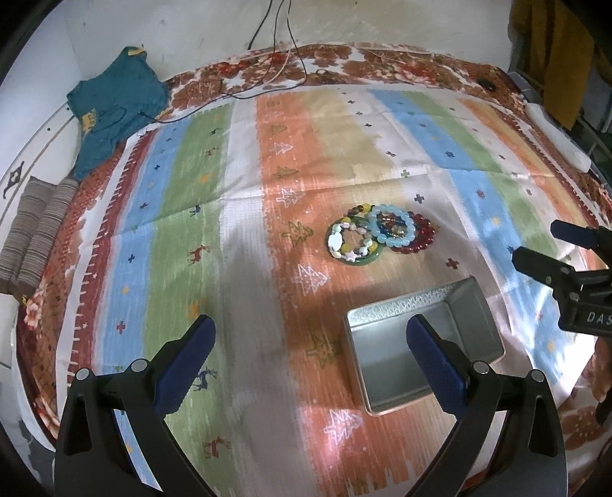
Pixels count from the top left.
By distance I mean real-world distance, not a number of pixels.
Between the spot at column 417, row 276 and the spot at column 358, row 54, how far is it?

It comes to 85.5 centimeters.

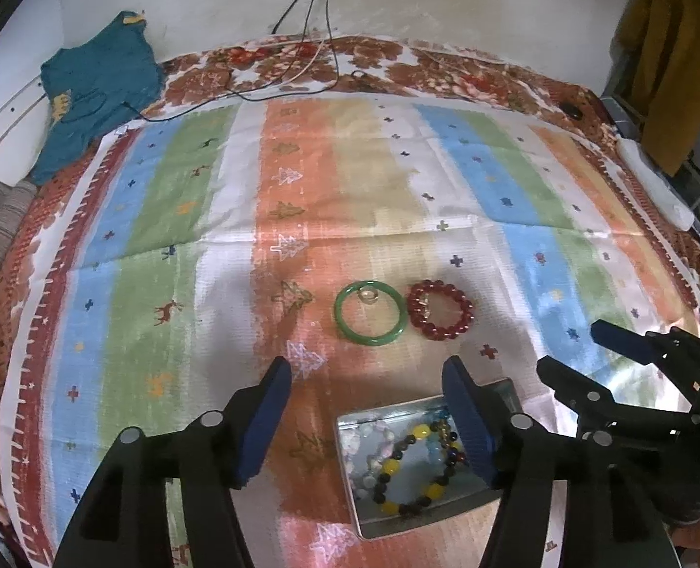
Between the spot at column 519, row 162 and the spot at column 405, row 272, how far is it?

It comes to 39.8 centimeters.

